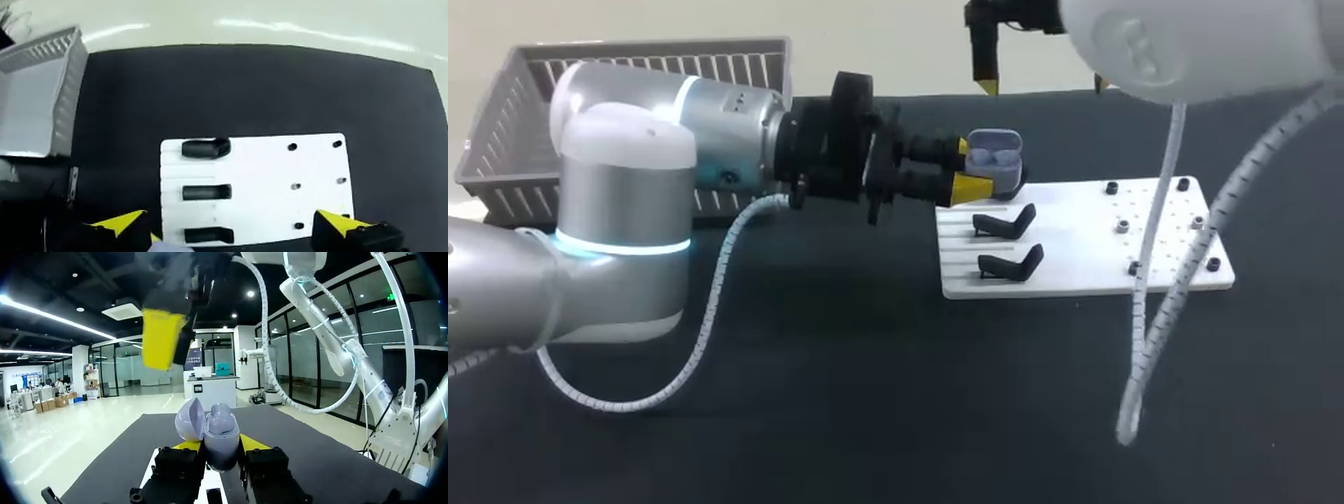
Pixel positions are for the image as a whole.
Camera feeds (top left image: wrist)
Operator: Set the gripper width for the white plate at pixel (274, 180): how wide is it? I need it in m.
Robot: 0.159 metres
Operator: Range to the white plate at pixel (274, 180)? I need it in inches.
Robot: 12.9 inches
